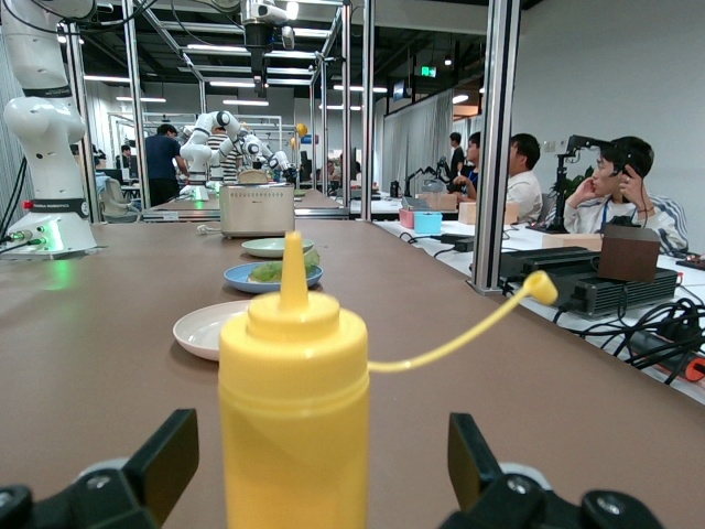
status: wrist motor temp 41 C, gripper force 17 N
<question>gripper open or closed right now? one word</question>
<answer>Open</answer>
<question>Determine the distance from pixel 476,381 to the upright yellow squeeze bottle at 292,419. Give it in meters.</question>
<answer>That's roughly 0.366 metres.</answer>
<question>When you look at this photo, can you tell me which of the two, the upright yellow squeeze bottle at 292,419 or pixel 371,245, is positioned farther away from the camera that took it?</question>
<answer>Pixel 371,245 is more distant.</answer>
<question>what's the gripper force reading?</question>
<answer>The gripper force is 17 N.</answer>
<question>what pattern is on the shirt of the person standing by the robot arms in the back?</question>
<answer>Dark and light stripes</answer>
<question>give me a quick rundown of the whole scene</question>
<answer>A long brown table holds a squeeze bottle up front, with plates and a toaster-like appliance behind it. White robot arms stand on the left and farther back among metal frames. People sit along a white workbench on the right with electronics and tangled black cables.</answer>
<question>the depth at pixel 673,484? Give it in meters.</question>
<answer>About 0.321 metres.</answer>
